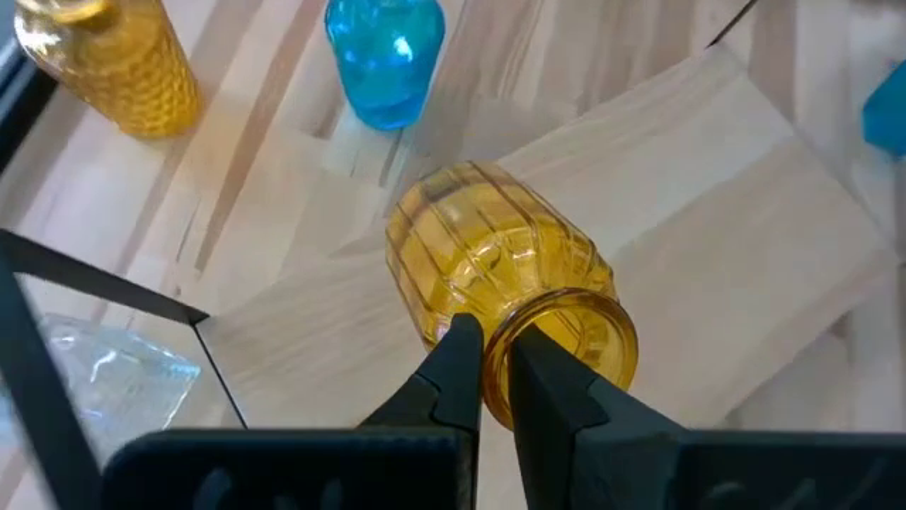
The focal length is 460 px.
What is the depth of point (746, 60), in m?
0.402
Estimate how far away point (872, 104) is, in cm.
39.5
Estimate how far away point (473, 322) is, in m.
0.101
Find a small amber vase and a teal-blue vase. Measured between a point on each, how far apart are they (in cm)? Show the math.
Small amber vase: at (491, 259), depth ≈ 11.3 cm
Teal-blue vase: at (385, 33), depth ≈ 25.2 cm
Difference in the image plane ≈ 13.4 cm
Depth difference = 25.2 - 11.3 = 13.9 cm
Straight-line distance = sqrt(difference in the image plane^2 + depth difference^2) = sqrt(13.4^2 + 13.9^2) = 19.3 cm
